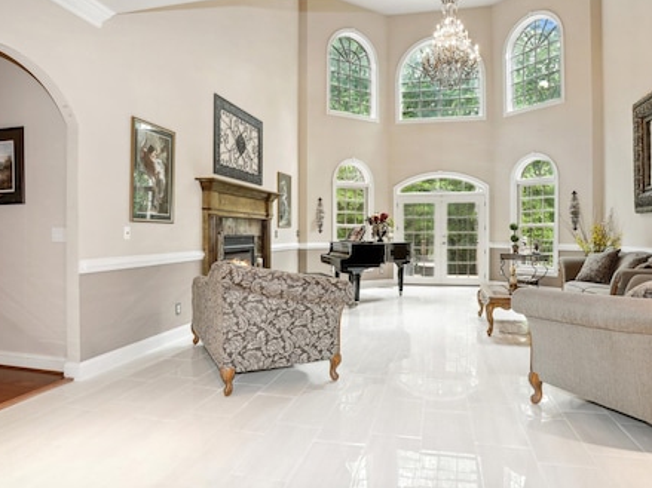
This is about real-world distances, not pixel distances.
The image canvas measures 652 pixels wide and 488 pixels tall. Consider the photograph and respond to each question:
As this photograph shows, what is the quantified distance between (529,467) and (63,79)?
3781mm

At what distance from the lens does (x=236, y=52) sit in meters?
5.87

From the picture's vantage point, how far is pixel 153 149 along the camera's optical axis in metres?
4.26

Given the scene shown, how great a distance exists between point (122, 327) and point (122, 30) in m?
2.53

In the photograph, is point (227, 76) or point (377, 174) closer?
point (227, 76)

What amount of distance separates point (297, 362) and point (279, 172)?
4.67 meters

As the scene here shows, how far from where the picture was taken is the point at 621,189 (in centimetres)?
652

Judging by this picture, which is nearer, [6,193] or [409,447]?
[409,447]

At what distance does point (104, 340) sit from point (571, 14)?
852 cm

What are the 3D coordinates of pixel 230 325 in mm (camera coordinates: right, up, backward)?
(-633, -545, -3048)

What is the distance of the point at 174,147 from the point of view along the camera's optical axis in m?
4.57

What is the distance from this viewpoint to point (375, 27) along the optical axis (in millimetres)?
8998

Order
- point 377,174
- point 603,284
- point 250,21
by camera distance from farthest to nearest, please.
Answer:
point 377,174, point 250,21, point 603,284

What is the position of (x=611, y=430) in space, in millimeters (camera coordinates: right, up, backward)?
(1583, -1036, -2481)

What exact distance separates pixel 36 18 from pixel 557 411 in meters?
4.21

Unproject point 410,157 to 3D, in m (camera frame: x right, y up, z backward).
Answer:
(1.72, 1.75, -9.07)

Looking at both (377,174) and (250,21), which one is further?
(377,174)

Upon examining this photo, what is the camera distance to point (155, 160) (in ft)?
14.0

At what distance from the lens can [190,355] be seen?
161 inches

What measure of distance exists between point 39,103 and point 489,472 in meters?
4.00

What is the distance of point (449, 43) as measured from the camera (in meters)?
6.63

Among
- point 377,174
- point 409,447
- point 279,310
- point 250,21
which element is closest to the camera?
point 409,447
